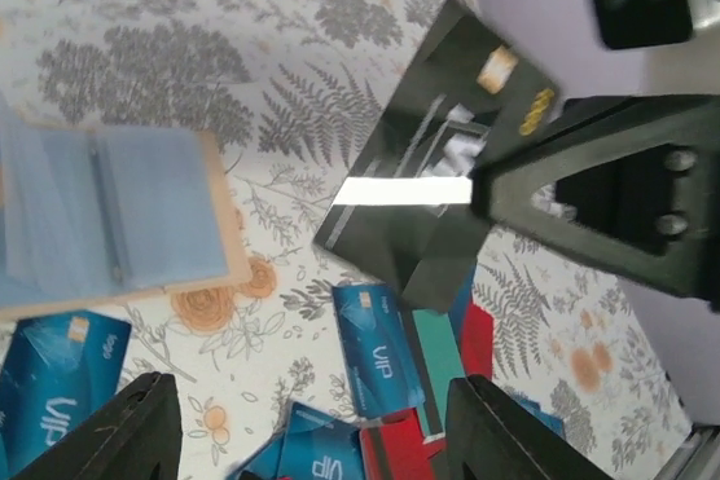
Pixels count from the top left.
Turn the image upside down: which of the blue card at pixel <385, 383> or the black card at pixel <475, 96> would now appear higher?
=> the blue card
With pixel columns counted from the left edge, is the black card at pixel <475, 96>'s column minus the centre column positive or negative?
=> positive
If a sonar at the camera pinged, whose echo would come back last, the blue card at pixel <385, 383> or the black card at pixel <475, 96>?
=> the blue card
If the black card at pixel <475, 96> is the target, is a rightward correction in the camera view the wrong move?
=> no
